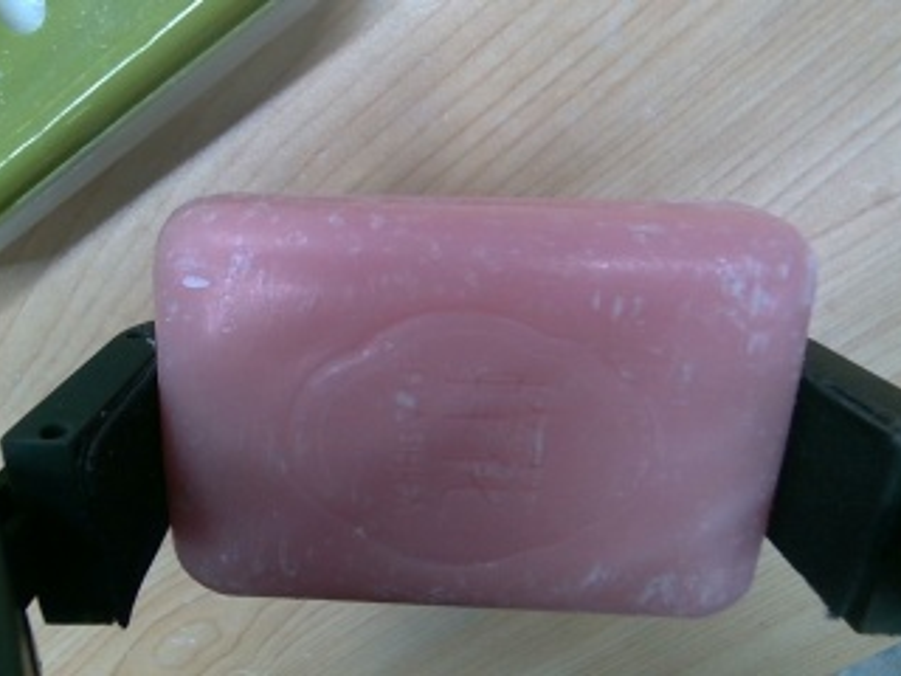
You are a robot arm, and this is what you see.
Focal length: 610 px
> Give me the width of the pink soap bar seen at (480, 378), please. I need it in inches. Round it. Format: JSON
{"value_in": 2}
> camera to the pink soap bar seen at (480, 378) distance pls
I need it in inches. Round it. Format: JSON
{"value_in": 3}
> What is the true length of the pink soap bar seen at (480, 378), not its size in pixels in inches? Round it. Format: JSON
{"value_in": 3}
